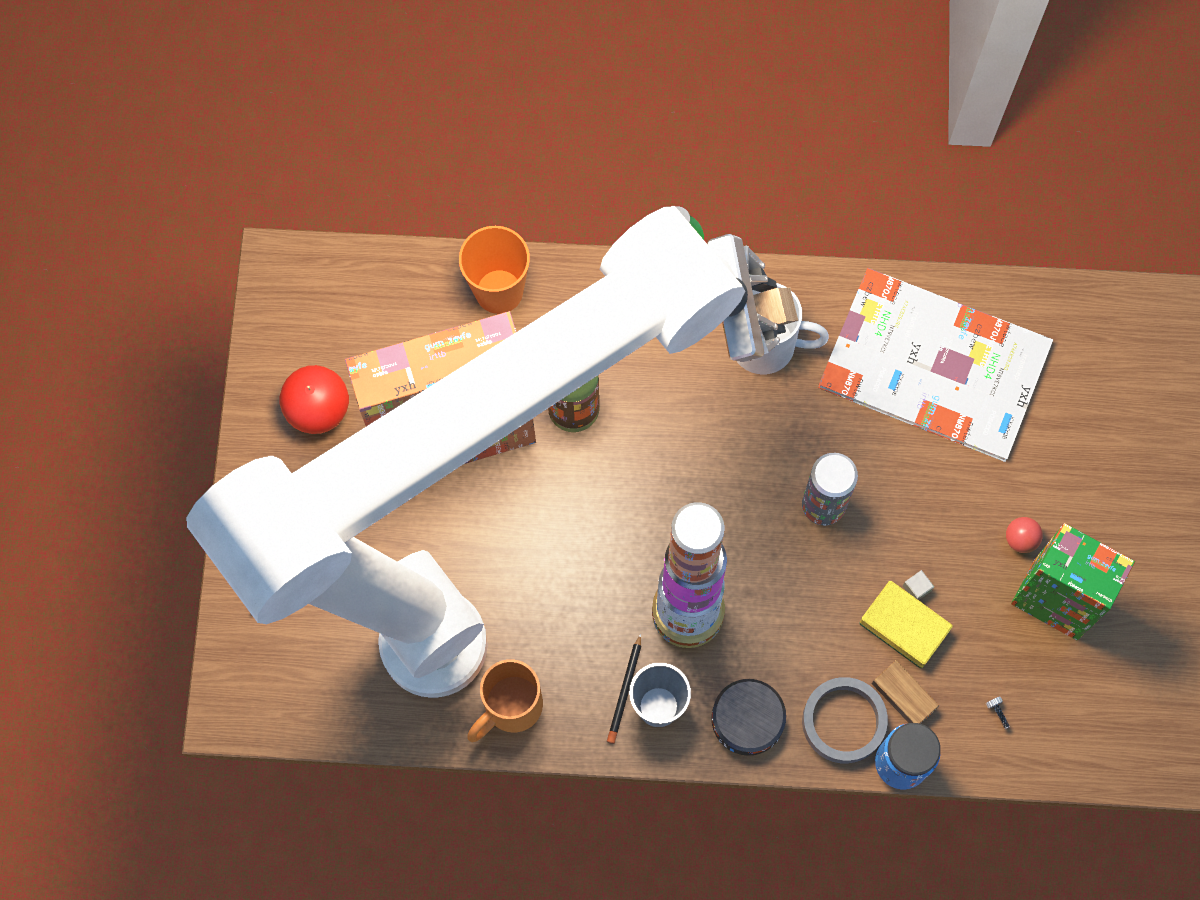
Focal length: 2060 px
### From the camera, how far is the jar at column 908, row 755? Give it in feet.
7.5

### Estimate the camera's range to the ball at column 1024, row 535. Give it in feet.
7.9

### How distant is the jar at column 908, row 755 from the bolt at column 998, row 710? Give it in feet.
0.6

